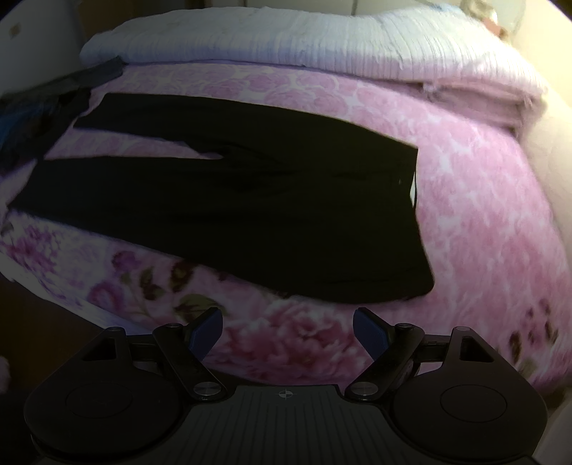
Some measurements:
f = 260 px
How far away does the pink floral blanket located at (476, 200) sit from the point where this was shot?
52 cm
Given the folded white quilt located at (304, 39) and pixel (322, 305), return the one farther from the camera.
The folded white quilt located at (304, 39)
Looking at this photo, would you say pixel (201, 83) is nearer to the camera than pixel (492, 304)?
No
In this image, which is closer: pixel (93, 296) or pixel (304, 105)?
Pixel (93, 296)
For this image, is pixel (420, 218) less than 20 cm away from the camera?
No
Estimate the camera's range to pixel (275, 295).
41 cm
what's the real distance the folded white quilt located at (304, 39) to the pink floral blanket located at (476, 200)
70 cm
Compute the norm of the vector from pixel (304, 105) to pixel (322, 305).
53 cm
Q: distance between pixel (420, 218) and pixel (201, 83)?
72 cm
